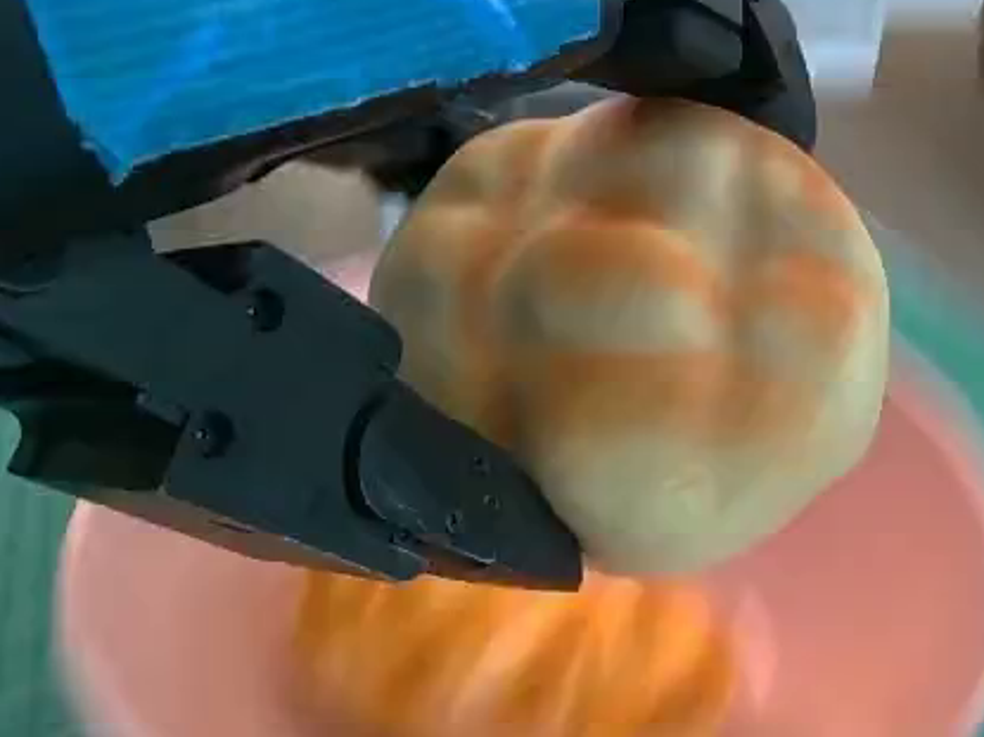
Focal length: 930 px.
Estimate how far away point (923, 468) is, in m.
0.228
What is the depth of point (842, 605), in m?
0.235
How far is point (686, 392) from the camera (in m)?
0.112
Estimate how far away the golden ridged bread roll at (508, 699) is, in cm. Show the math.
Real size: about 9.2 cm
Opposite edges: (304, 668), (719, 731)
Size in pixels = sqrt((719 - 304)^2 + (731 - 668)^2) = 420 px
Distance from the camera = focal length * real size / size in pixels = 930 * 9.2 / 420 = 20.4 cm
